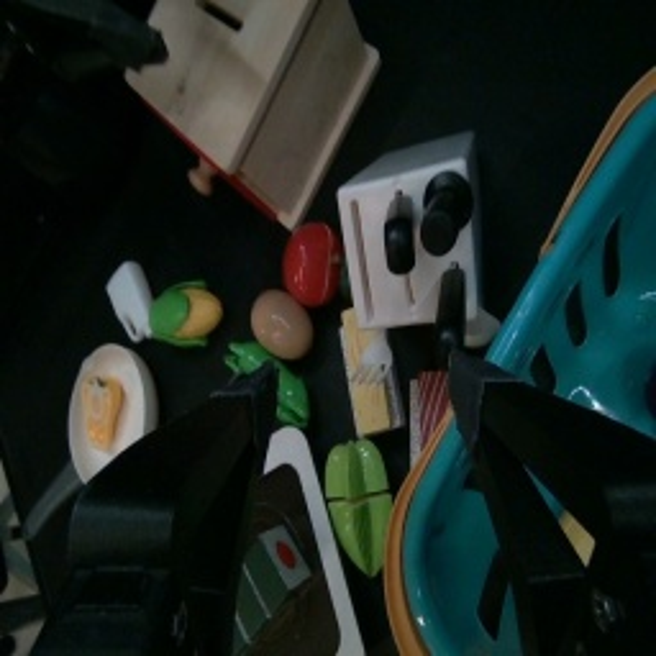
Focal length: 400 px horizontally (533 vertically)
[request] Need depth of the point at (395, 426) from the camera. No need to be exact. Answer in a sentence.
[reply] The estimated depth of the point at (395, 426) from the camera is 30 centimetres.
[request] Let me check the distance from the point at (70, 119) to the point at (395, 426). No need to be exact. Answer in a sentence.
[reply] Measured point to point, the point at (70, 119) and the point at (395, 426) are 43 centimetres apart.
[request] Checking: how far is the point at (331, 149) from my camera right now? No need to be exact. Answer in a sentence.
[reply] The camera is separated from the point at (331, 149) by 36 centimetres.
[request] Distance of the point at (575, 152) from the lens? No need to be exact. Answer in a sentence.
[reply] The point at (575, 152) lies at roughly 29 centimetres from the camera.
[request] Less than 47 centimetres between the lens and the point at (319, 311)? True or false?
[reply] True
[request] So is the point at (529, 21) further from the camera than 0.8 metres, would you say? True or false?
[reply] False
